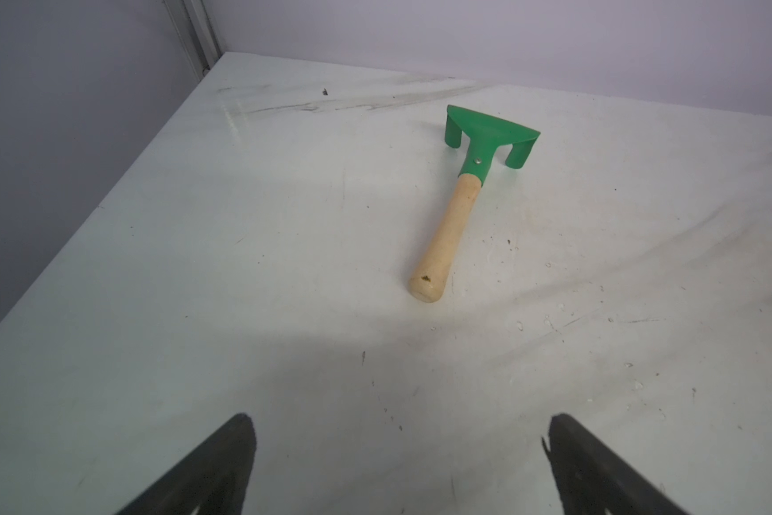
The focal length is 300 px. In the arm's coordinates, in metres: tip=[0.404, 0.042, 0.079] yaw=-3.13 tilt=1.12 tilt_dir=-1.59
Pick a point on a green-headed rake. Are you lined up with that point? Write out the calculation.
Green-headed rake: at (450, 220)
Where the gripper would land if lowered straight down: (398, 456)
Gap right in the image ≈ 0.030 m
Gap up in the image ≈ 0.120 m
Image right, in the arm's axes = (cos(yaw), sin(yaw)) = (cos(-3.13), sin(-3.13)) = (-1.000, -0.012)
Image up, in the arm's axes = (-sin(yaw), cos(yaw)) = (0.012, -1.000)
Move = gap right * image right + gap up * image up = 0.030 * (-1.000, -0.012) + 0.120 * (0.012, -1.000) = (-0.029, -0.120) m
New position = tip + move = (0.404, 0.042) + (-0.029, -0.120) = (0.375, -0.078) m
Distance to move = sqrt((-0.029)^2 + (-0.120)^2) = 0.123 m
Lined up (within 0.02 m)? 0.123 >= 0.02, so no
